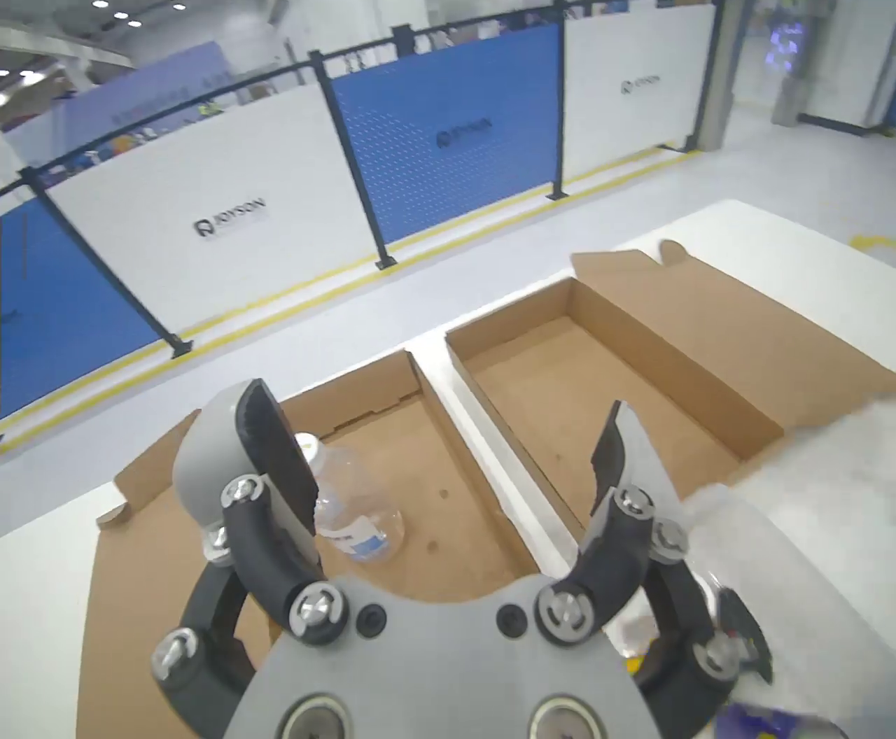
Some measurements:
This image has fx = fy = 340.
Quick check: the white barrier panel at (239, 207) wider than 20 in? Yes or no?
Yes
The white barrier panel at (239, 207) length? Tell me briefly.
It's about 57.1 in long.
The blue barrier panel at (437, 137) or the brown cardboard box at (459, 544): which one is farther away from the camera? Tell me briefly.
That's the blue barrier panel.
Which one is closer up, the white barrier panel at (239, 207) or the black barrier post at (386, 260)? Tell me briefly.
The white barrier panel is closer.
